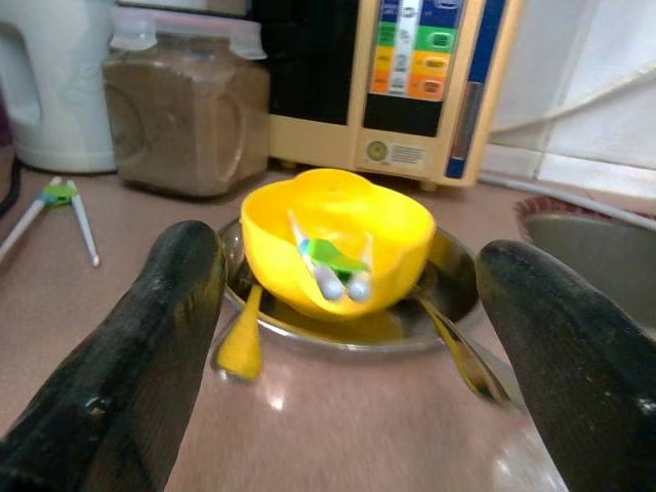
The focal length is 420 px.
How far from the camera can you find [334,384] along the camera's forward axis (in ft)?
0.640

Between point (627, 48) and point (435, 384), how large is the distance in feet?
1.576

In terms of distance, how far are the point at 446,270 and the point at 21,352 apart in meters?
0.234

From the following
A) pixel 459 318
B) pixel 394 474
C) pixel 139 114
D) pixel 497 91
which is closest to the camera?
pixel 394 474

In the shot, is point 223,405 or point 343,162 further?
point 343,162

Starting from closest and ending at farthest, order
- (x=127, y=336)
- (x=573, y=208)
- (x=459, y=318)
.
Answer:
1. (x=127, y=336)
2. (x=459, y=318)
3. (x=573, y=208)

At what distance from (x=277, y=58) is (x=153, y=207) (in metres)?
0.179

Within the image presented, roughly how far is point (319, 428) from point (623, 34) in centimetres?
53.5

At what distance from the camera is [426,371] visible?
0.682 feet

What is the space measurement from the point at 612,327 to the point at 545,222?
44.2 centimetres

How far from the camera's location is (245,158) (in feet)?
1.217

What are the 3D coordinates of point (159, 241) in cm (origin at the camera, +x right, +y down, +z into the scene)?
(-3.7, -0.1, 8.9)

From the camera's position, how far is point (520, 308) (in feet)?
0.277

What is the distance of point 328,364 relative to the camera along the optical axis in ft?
0.678

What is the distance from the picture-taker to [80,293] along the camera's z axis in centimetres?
23.6

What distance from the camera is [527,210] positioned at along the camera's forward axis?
1.470 feet

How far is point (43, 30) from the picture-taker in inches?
12.83

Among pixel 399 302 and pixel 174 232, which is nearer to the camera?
pixel 174 232

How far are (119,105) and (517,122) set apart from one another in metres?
0.444

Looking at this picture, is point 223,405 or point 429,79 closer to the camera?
point 223,405

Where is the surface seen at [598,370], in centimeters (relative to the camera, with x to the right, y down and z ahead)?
(4.1, 1.9, 6.3)

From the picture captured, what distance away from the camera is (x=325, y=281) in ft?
0.451

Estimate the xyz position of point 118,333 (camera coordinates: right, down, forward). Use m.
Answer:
(-0.033, 0.014, 0.063)
